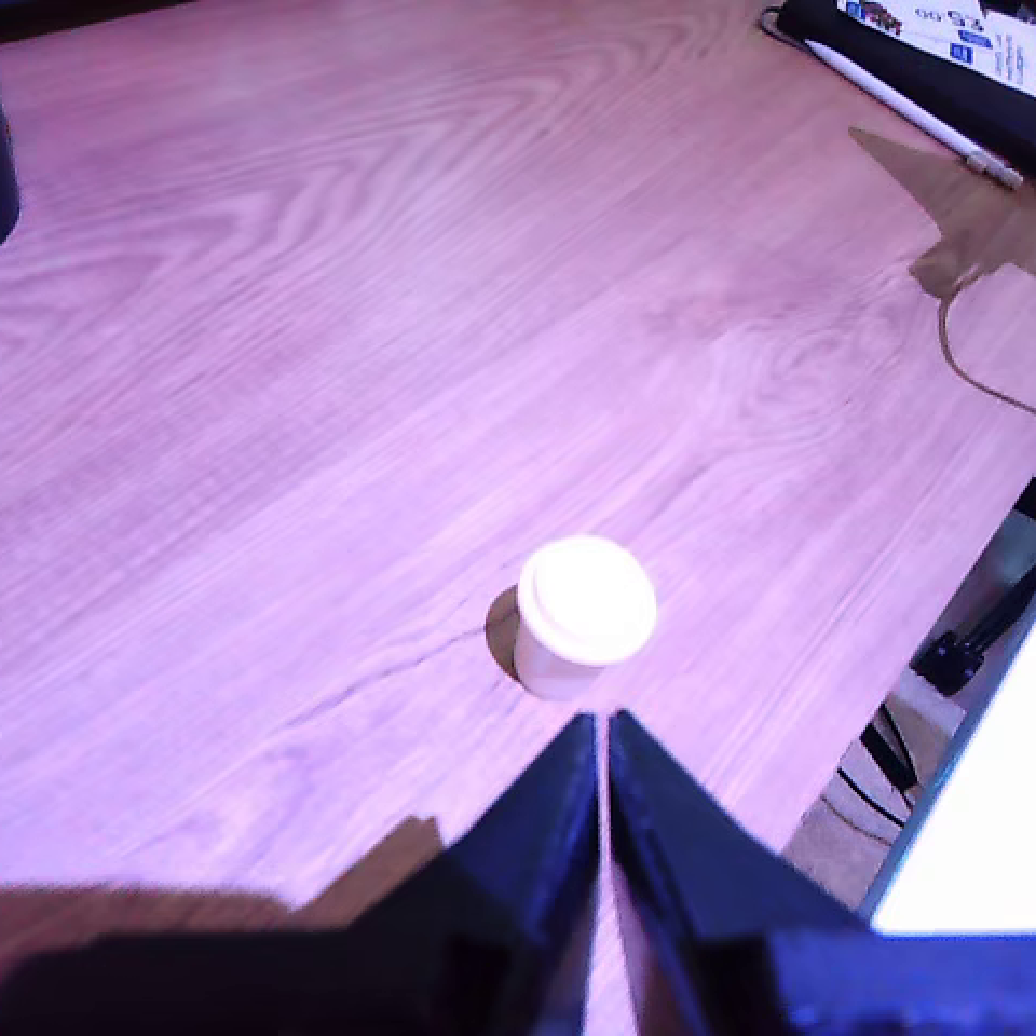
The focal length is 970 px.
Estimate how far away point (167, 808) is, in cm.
23.4
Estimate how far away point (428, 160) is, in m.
0.41
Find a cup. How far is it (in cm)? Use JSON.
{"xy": [585, 594], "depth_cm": 25.4}
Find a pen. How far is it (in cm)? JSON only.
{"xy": [978, 160], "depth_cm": 52.7}
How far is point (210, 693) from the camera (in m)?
0.25
